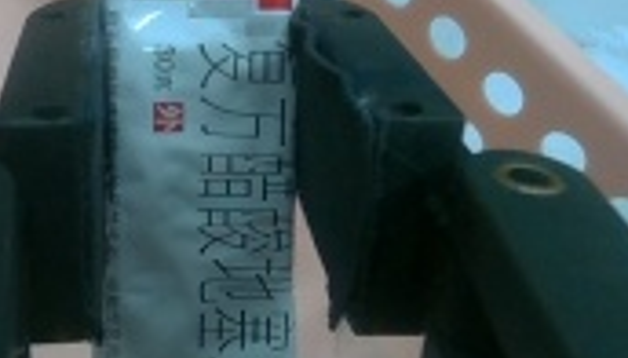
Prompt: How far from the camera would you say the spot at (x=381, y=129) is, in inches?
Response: The depth is 3.2 in.

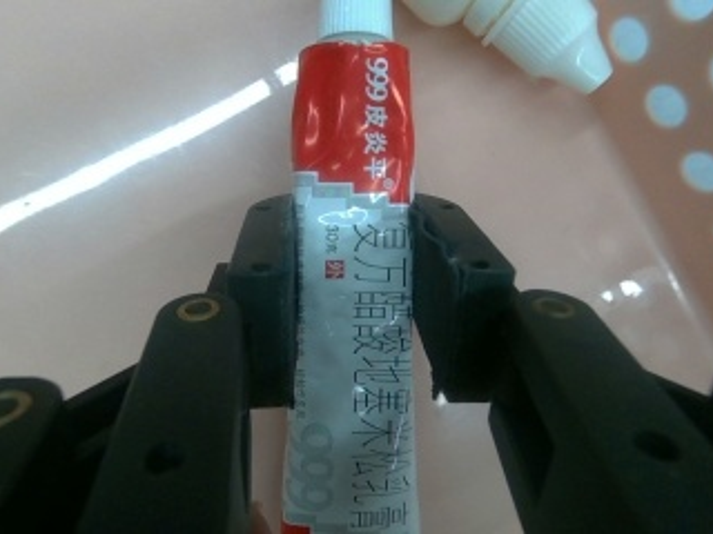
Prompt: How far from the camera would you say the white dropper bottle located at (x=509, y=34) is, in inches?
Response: The depth is 3.9 in.

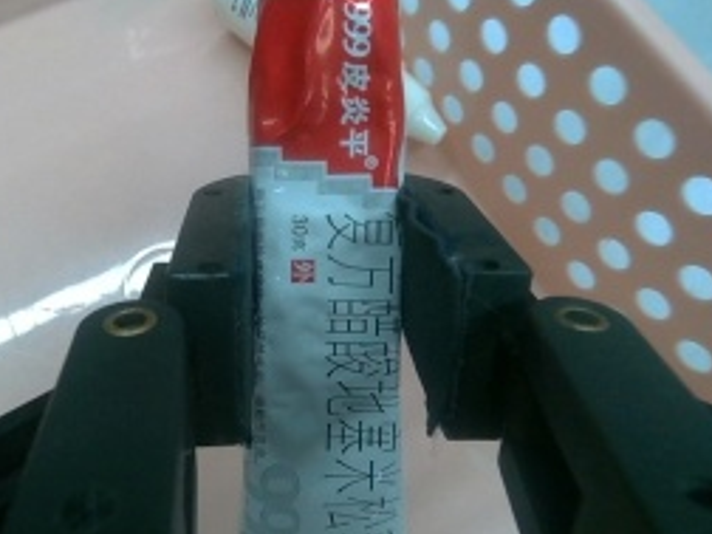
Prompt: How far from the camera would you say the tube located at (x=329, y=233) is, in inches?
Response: The depth is 3.8 in.

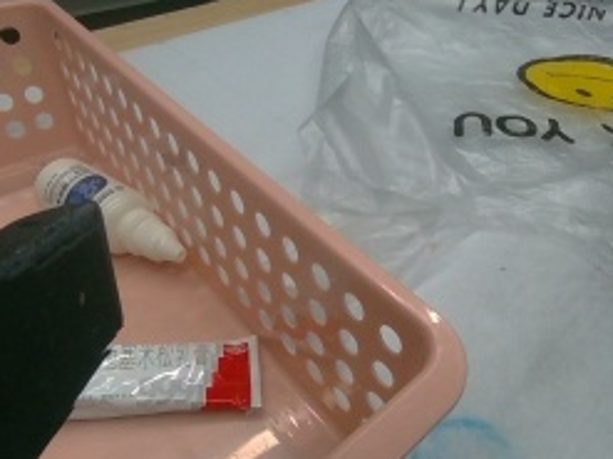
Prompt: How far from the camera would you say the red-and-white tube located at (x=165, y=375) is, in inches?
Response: The depth is 7.9 in.

